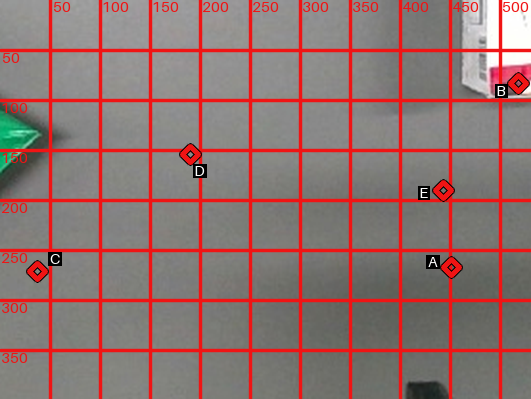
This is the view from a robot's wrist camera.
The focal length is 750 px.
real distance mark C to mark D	15.3 cm
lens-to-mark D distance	55.9 cm
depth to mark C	57.9 cm
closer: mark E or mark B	mark B
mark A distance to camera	59.2 cm
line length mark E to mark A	6.3 cm
